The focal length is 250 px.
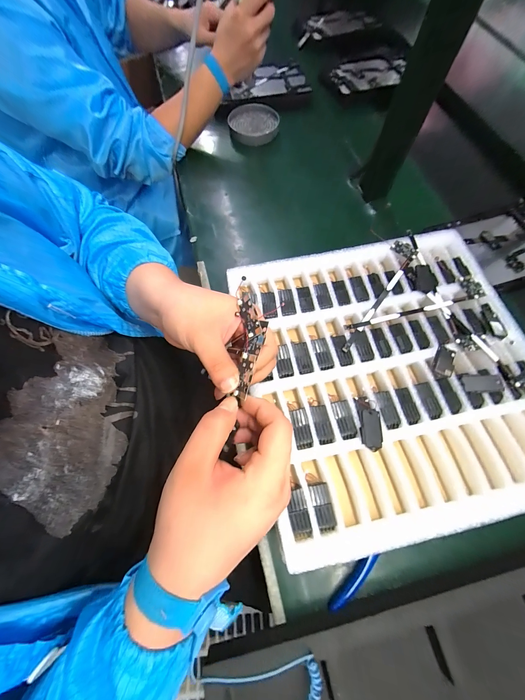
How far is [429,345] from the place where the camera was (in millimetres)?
310

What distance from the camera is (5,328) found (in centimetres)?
18.9

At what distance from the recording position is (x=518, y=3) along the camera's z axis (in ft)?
3.99

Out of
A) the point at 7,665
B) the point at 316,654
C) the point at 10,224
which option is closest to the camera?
the point at 7,665

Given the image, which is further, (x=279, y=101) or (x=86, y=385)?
(x=279, y=101)

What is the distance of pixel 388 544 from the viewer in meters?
0.23

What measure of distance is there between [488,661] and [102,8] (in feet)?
4.20

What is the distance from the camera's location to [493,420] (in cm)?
27.7

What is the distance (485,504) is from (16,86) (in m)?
0.88

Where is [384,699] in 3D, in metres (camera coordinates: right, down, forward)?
(0.120, 0.344, 0.251)

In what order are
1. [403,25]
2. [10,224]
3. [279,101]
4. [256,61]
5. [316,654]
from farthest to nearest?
[403,25] > [279,101] > [256,61] > [316,654] > [10,224]

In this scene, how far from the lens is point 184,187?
1.840 ft

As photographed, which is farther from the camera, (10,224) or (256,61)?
(256,61)

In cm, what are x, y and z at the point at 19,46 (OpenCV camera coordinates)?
(-36.9, -46.1, 38.6)

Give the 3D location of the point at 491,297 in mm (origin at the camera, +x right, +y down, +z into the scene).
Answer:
(295, -68, 327)

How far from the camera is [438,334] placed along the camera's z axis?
0.31m

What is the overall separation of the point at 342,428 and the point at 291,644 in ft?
0.71

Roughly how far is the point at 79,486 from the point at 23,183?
272 mm

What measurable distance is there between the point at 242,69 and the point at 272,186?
8.58 inches

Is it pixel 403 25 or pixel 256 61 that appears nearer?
pixel 256 61

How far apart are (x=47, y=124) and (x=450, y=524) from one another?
842mm

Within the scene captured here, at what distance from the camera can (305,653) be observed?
0.800 ft

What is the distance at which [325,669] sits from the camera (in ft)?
0.81
